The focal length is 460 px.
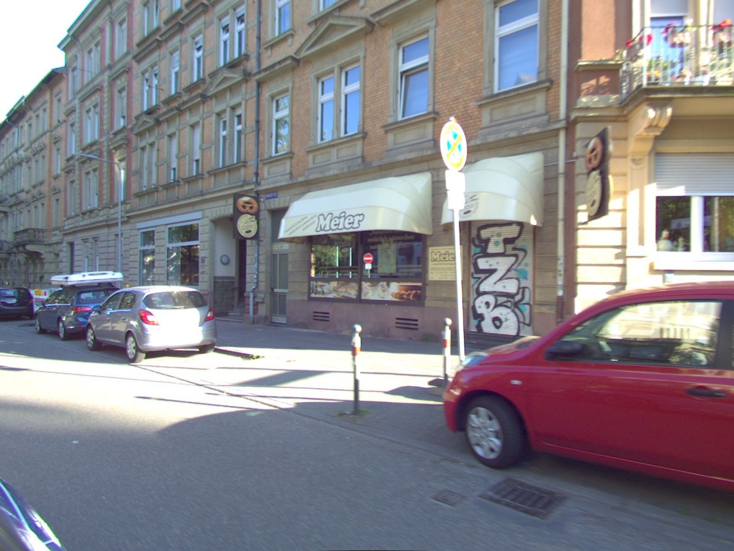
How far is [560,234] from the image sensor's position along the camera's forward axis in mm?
8396

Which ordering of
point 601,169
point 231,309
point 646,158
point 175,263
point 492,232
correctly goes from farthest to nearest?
point 175,263, point 231,309, point 492,232, point 646,158, point 601,169

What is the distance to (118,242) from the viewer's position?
2422 cm

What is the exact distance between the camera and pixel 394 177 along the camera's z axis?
10.6 meters

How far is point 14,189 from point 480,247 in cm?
4602

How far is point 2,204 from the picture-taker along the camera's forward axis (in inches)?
1599

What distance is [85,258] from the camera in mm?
27596

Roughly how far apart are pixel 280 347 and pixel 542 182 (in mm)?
6508

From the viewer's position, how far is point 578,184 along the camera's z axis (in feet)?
27.4

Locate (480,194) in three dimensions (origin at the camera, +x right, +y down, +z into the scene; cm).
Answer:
(206, -143, 824)

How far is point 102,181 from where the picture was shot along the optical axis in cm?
2519

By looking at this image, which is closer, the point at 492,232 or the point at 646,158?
the point at 646,158

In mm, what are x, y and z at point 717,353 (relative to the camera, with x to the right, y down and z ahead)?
(2418, 524, 3120)

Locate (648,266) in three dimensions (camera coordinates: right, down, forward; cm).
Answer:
(500, -15, 802)

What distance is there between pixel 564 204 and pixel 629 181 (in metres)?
1.17

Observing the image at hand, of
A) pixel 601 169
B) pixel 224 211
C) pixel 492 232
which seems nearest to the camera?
pixel 601 169

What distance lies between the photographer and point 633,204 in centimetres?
809

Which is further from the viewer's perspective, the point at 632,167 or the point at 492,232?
the point at 492,232

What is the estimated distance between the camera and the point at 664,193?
8.26 metres

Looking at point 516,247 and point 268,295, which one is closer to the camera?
point 516,247

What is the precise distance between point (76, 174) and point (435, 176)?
1031 inches

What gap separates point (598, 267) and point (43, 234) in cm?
3618

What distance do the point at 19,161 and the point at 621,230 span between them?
152 ft
